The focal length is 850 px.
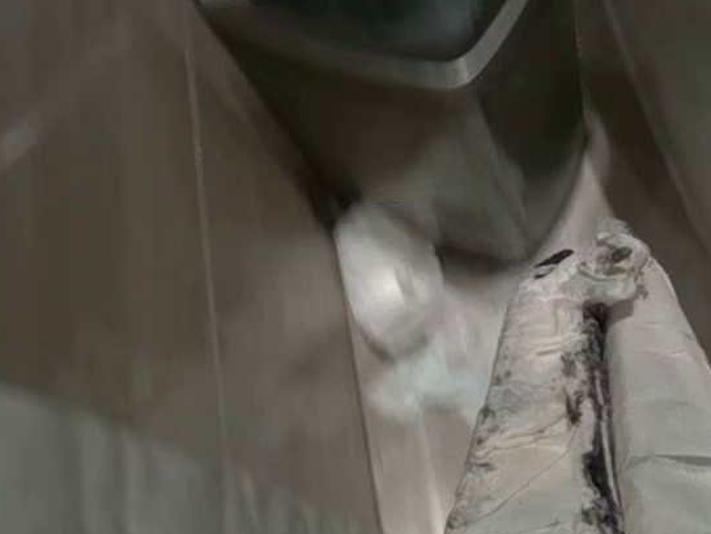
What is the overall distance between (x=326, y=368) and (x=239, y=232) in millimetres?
162

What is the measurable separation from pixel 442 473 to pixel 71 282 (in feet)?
1.40

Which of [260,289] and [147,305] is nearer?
[147,305]

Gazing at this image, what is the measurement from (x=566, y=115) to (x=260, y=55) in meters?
0.27

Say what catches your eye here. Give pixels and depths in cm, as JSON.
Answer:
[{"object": "waste bin", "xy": [404, 63], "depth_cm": 54.2}]

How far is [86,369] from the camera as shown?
0.41 metres

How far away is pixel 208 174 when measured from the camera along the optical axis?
0.59m

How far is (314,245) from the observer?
2.556 feet

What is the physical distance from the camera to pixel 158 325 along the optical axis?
47.6 centimetres

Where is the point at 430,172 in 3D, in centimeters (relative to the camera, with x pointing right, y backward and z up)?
(6.1, -66.0, 7.2)

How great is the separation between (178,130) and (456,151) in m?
0.18

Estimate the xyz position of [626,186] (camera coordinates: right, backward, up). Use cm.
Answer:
(25.9, -78.3, 7.7)

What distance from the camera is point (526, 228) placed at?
2.387ft

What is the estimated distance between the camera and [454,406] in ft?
2.52

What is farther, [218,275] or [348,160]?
[348,160]

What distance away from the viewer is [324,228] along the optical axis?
827mm

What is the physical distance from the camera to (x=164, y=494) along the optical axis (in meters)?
0.23

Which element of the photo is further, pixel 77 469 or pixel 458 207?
pixel 458 207
